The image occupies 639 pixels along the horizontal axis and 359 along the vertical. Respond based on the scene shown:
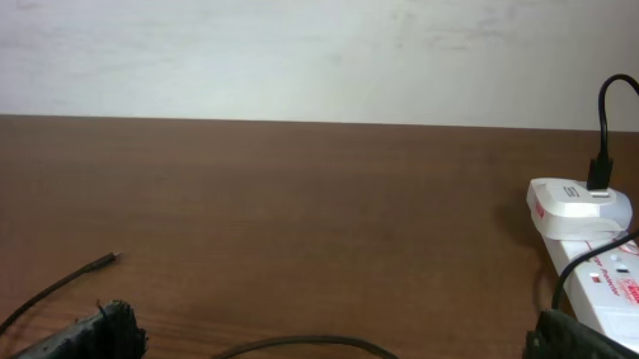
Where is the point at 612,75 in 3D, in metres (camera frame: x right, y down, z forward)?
(0.394, -0.140, 0.530)

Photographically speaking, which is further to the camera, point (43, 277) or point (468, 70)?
point (468, 70)

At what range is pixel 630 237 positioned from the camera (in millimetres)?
326

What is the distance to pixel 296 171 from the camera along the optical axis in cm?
51.1

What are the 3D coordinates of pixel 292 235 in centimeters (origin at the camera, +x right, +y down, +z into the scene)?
(-2.5, 5.4, 40.2)

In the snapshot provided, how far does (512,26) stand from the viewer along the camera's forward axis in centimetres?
52.3

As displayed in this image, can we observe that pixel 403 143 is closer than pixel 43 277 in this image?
No

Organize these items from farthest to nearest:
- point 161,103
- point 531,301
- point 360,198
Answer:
1. point 161,103
2. point 360,198
3. point 531,301

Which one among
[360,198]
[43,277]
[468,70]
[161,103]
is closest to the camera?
[43,277]

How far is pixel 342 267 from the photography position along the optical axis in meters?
0.358

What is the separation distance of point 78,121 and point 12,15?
176 millimetres

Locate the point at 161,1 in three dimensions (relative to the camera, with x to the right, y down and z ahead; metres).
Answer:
(-0.222, -0.252, 0.589)

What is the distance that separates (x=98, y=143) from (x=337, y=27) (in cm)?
38.4

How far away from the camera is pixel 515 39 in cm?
53.0

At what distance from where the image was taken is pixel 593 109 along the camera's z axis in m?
0.558

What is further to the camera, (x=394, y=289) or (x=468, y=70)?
(x=468, y=70)

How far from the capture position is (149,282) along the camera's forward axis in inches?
13.97

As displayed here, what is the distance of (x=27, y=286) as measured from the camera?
14.12 inches

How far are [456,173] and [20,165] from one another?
56.7cm

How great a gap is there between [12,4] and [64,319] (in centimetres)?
54.7

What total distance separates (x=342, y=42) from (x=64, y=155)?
16.41 inches

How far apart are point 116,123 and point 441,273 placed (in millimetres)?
566

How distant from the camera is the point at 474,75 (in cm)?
56.4
